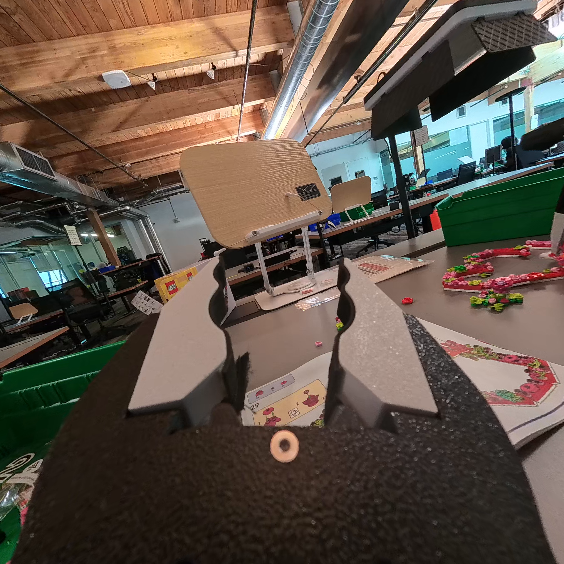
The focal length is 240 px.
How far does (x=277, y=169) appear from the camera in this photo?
583 millimetres

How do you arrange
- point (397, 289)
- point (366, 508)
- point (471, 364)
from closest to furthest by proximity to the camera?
point (366, 508)
point (471, 364)
point (397, 289)

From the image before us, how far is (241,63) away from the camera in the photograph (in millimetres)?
3671

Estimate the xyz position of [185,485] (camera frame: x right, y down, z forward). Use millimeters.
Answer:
(-18, 38, 44)

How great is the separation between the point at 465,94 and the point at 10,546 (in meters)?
1.036

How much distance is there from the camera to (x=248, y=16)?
285.3 cm

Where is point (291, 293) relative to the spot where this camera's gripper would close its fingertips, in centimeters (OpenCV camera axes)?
(2.3, 4.3, 42.2)

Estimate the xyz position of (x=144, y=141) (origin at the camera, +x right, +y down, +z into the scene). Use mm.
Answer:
(-2858, -2913, 4914)

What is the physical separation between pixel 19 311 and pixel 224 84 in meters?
4.928

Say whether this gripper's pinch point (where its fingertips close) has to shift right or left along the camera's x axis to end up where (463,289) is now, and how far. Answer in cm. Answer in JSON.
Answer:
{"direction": "right", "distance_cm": 26.5}

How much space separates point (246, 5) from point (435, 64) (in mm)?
3739

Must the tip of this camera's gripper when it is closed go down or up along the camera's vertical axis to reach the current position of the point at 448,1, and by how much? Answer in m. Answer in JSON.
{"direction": "up", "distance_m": 3.996}

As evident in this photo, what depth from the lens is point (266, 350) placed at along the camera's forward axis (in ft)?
1.160

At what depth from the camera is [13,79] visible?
8.133 ft

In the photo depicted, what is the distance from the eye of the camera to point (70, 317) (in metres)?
3.411

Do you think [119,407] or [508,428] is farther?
[508,428]

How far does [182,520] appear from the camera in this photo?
0.132ft

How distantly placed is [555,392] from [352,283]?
0.189 metres

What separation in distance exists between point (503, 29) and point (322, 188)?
1.321 feet

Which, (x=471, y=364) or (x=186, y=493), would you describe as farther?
(x=471, y=364)

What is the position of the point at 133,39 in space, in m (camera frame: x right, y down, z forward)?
(-1.656, -2.708, 2.640)

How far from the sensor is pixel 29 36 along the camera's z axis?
2.398 m

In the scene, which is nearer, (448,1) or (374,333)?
(374,333)

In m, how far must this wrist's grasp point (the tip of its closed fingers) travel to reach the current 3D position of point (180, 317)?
0.080

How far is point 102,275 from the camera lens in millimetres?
4542

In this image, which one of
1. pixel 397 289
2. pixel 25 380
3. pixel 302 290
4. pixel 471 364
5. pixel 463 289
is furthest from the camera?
pixel 302 290

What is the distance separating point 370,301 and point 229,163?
53.0 cm
